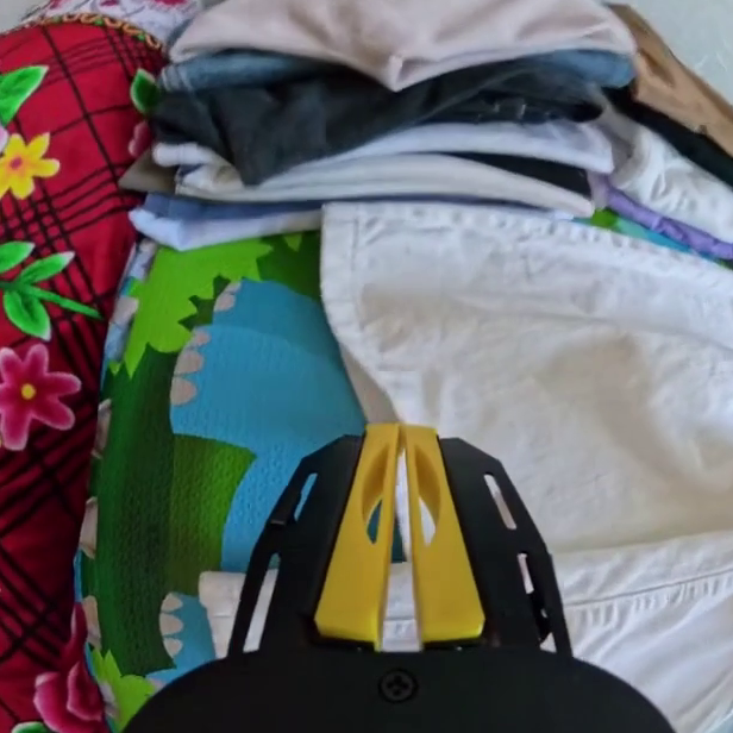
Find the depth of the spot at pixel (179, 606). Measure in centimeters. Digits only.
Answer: 22.5
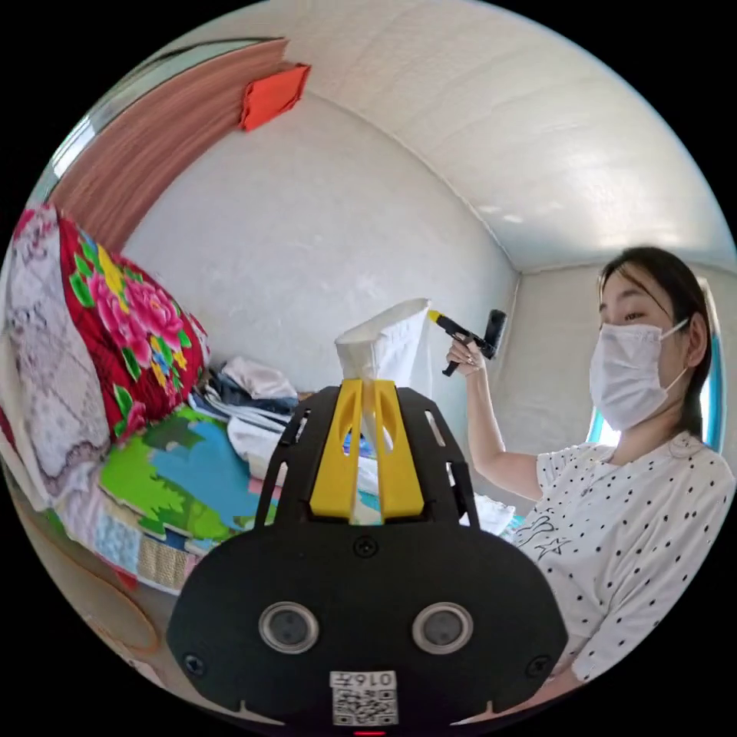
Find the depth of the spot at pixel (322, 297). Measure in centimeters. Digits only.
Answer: 147.7
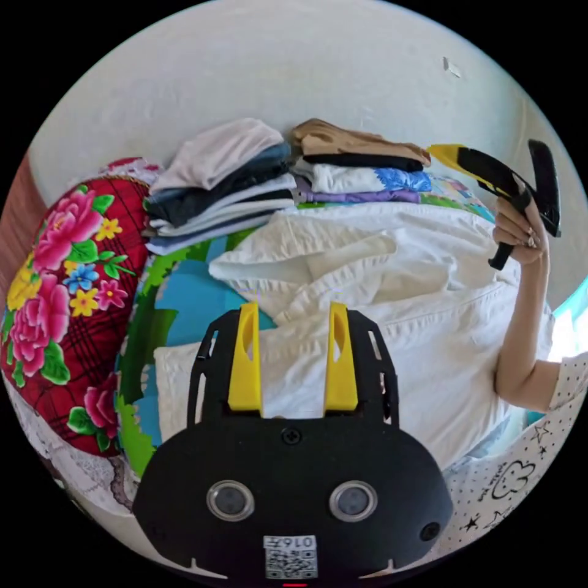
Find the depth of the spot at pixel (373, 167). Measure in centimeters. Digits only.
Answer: 44.8
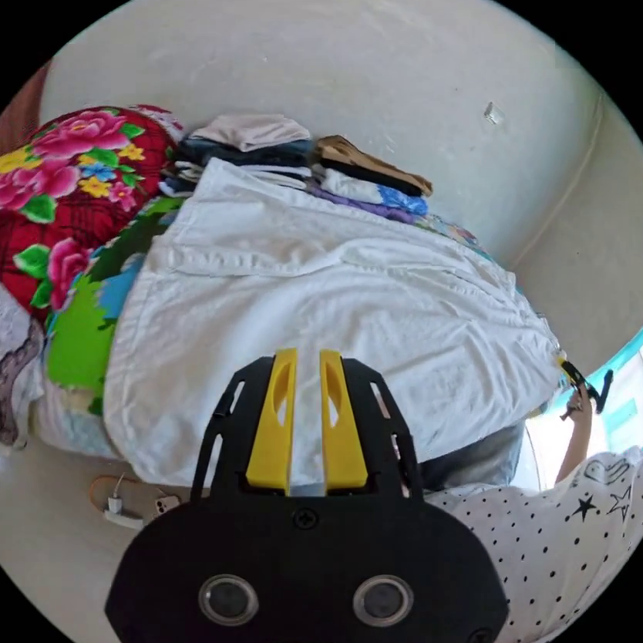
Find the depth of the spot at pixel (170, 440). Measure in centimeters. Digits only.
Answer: 19.6
